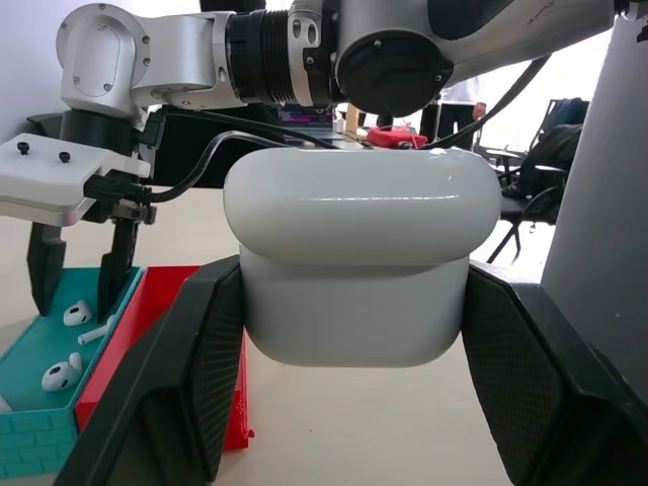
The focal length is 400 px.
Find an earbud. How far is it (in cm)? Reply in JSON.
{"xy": [64, 375], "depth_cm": 26.7}
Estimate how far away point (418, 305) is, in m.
0.085
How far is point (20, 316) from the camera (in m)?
0.337
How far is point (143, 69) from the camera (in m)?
0.243
